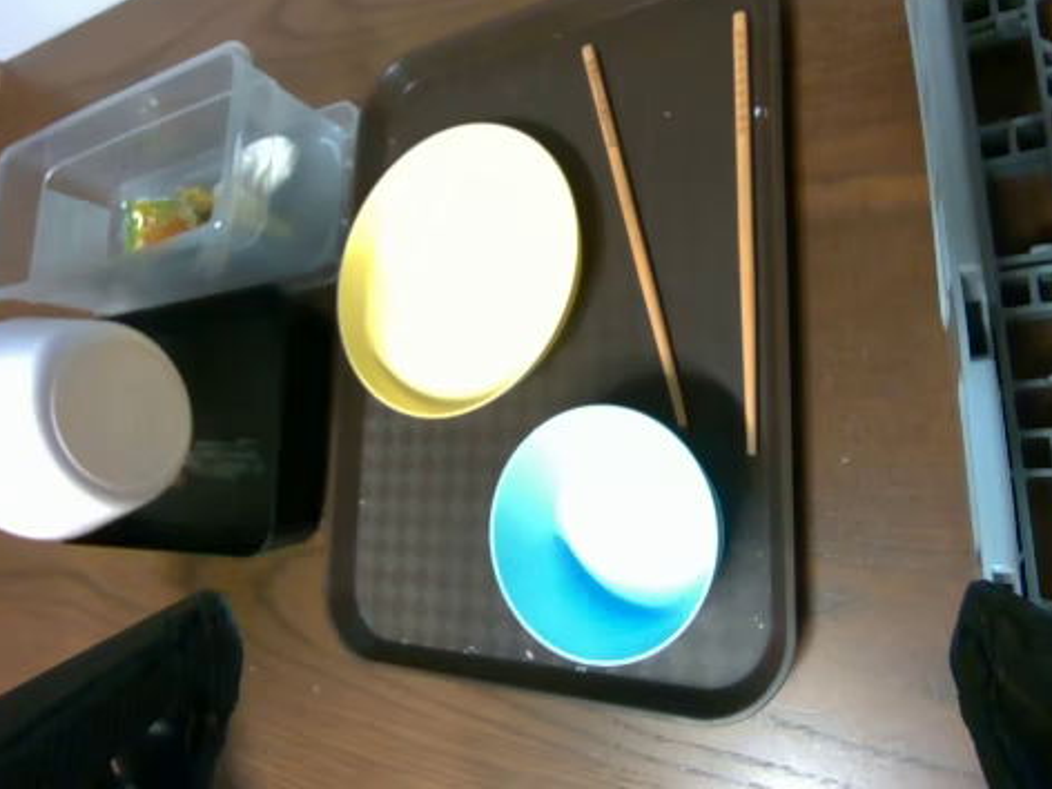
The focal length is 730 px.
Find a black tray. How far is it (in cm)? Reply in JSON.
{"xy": [422, 614], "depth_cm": 43.7}
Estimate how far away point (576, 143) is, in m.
0.430
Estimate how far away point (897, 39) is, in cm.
34.9
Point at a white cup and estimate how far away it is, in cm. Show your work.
Location: (70, 388)
Endpoints: (63, 319), (63, 538)
Size in pixels = 538 − 319 = 219 px
Real size ≈ 10.9 cm
Distance from the camera = focal length × real size ÷ size in pixels = 730 × 10.9 ÷ 219 = 36.3 cm
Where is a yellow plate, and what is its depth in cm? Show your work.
Location: (462, 246)
Endpoints: (391, 406), (526, 137)
Size in pixels = √((526 − 391)² + (406 − 137)²) = 301 px
Real size ≈ 18.3 cm
Distance from the camera = focal length × real size ÷ size in pixels = 730 × 18.3 ÷ 301 = 44.4 cm
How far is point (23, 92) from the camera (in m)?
0.823
